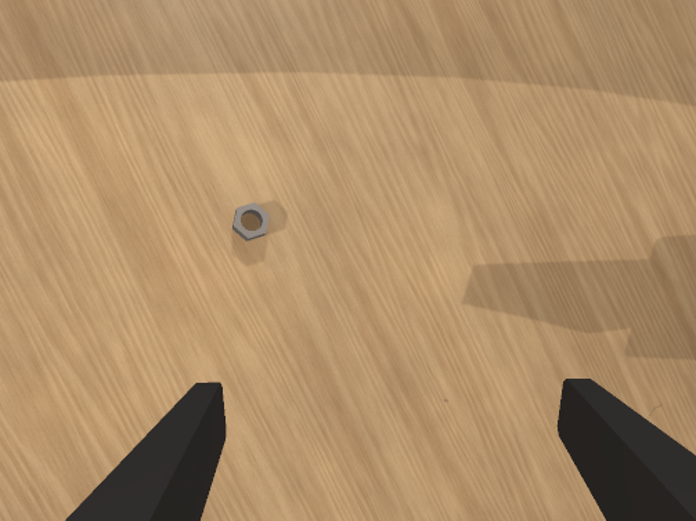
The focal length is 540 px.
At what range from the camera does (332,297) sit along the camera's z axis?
0.732ft

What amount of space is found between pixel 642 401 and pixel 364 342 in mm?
148

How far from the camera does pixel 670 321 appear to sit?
0.901 feet

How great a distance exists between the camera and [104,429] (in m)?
0.191

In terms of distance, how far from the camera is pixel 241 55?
225mm

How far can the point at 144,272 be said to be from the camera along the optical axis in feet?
0.665

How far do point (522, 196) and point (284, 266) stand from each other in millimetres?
120

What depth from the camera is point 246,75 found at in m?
0.225

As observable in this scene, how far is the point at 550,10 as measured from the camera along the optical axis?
277 mm

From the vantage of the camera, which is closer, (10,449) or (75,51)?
(10,449)

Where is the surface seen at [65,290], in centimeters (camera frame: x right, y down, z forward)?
(-10.2, 1.1, 19.4)

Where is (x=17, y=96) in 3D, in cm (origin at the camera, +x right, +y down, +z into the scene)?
(-12.1, -6.0, 19.8)

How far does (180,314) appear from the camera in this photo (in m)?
0.204

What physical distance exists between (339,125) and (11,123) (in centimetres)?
12.4

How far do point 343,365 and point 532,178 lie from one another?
129 mm
